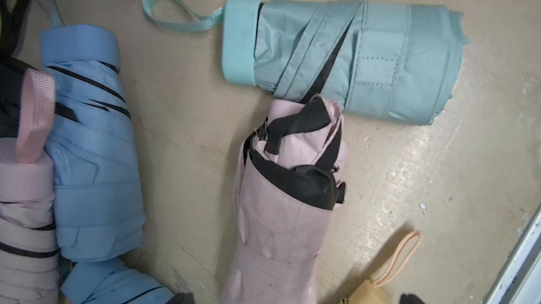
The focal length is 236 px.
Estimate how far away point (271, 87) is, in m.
0.170
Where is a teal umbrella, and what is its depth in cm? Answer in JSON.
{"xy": [355, 59], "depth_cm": 14.9}
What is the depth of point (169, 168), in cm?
19.9
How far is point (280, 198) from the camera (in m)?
0.136
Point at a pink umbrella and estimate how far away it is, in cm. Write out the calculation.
Location: (281, 230)
Edge pixels: (237, 221), (327, 233)
Size in the image = √((327 − 237)² + (233 − 221)²) = 91 px
Actual size ≈ 5.9 cm
Distance = focal length × actual size ÷ size in the image = 236 × 5.9 ÷ 91 = 15.3 cm
